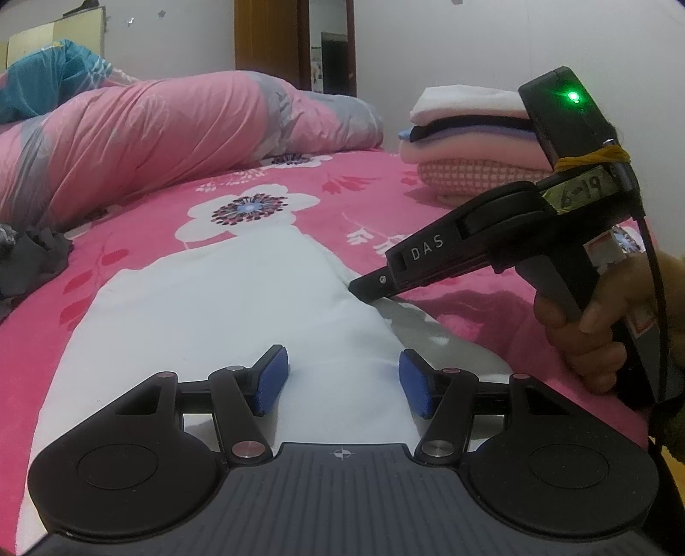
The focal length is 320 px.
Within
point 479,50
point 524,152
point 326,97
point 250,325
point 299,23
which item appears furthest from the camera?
point 299,23

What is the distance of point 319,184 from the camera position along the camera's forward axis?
61.3 centimetres

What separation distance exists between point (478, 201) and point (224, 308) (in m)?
0.158

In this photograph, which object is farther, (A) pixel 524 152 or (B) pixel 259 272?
(A) pixel 524 152

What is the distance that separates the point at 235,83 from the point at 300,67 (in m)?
2.134

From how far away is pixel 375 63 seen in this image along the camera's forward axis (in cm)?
167.0

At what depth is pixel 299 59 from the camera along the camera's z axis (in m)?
2.255

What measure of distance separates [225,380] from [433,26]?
1868mm

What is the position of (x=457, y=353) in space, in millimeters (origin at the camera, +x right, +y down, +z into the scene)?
(58, 37, 155)

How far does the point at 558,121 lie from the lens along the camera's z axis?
107 millimetres

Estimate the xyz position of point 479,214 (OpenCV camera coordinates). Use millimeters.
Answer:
(55, -27, 121)

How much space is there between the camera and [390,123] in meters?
1.781

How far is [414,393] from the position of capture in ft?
0.367

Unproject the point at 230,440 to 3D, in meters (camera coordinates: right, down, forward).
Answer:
(-0.026, 0.036, 0.063)

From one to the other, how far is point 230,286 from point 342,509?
189mm

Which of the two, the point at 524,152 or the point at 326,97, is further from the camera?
the point at 326,97

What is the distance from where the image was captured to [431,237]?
0.141 m

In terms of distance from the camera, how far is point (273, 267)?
9.16 inches

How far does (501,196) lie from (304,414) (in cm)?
11.9

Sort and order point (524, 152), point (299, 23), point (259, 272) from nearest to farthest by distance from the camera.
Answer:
point (259, 272) → point (524, 152) → point (299, 23)

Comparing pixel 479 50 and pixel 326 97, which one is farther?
pixel 479 50

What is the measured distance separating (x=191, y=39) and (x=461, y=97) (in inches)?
94.64

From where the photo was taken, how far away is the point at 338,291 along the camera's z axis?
0.209 m
